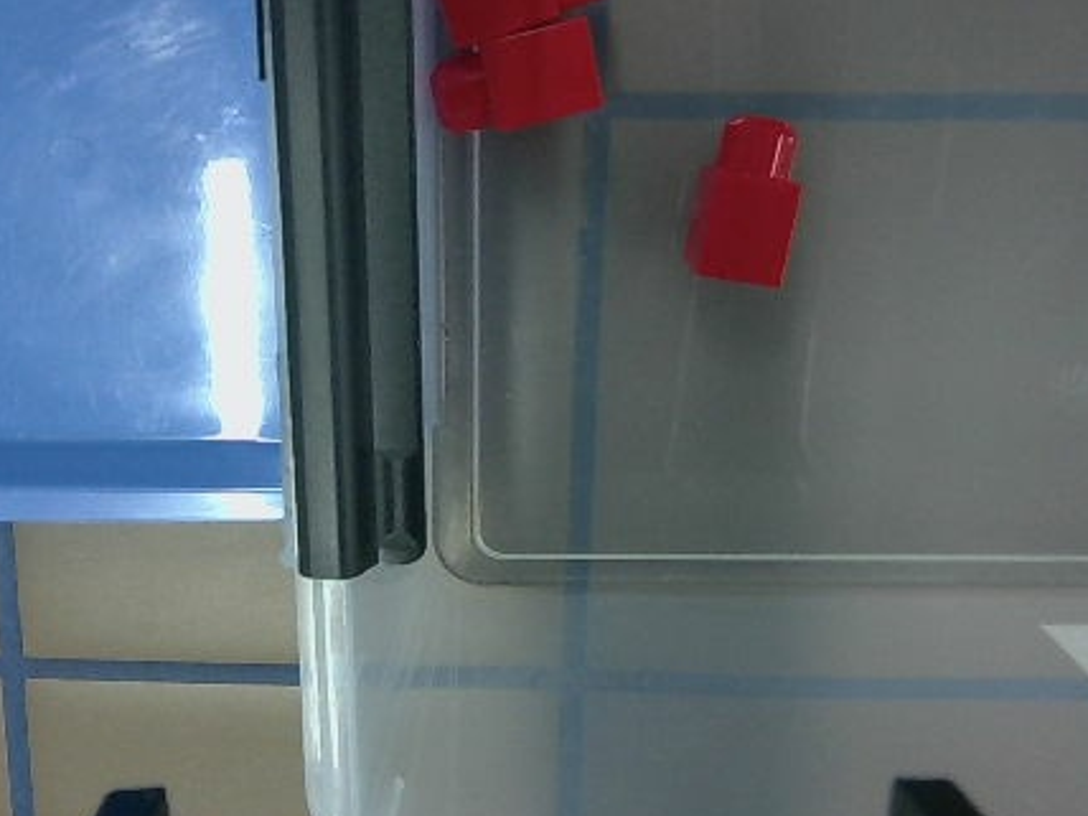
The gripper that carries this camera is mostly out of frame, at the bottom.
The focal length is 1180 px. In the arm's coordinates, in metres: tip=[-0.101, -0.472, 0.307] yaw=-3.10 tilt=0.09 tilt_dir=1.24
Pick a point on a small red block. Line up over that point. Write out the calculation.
Small red block: pixel (530, 77)
Going straight down, the gripper lands at: (493, 375)
Offset right in the image: about 0.014 m
Offset up in the image: about 0.112 m
Image right, in the arm's axes = (cos(yaw), sin(yaw)) = (cos(-3.10), sin(-3.10)) = (-0.999, -0.042)
Image up, in the arm's axes = (-sin(yaw), cos(yaw)) = (0.042, -0.999)
Move = offset right * image right + offset up * image up = 0.014 * (-0.999, -0.042) + 0.112 * (0.042, -0.999) = (-0.009, -0.112) m
New position = tip + move = (-0.101, -0.472) + (-0.009, -0.112) = (-0.110, -0.584) m
Length of the move = sqrt((-0.009)^2 + (-0.112)^2) = 0.112 m
Already lined up (within 0.02 m)? 0.112 >= 0.02, so no
